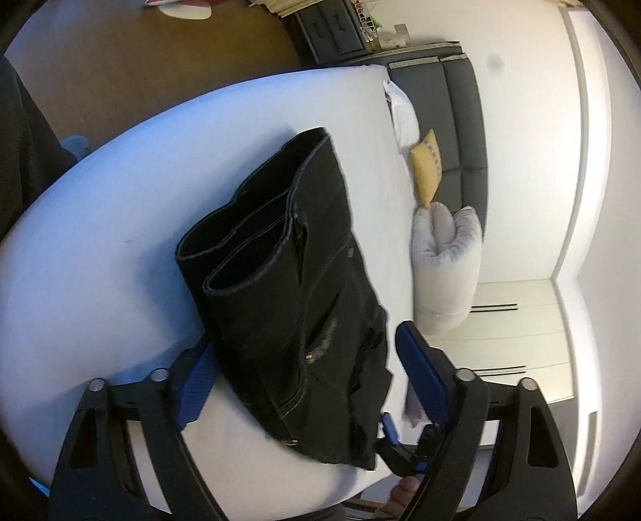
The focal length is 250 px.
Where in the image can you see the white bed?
(168,168)

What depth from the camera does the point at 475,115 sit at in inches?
51.58

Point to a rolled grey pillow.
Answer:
[446,273]

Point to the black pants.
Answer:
[305, 305]

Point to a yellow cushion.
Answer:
(426, 170)
